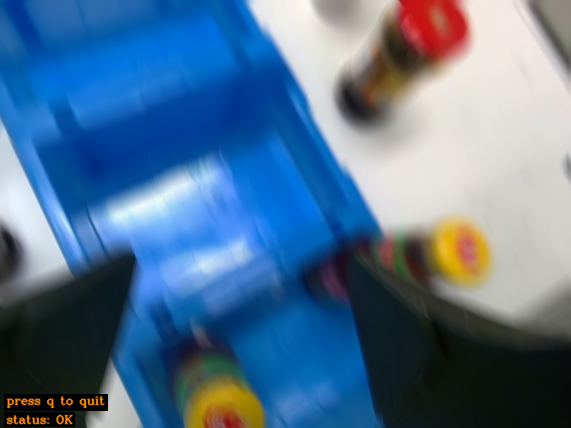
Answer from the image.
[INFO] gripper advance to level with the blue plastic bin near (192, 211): 15.4cm
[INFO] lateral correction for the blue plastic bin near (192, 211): left 5.4cm
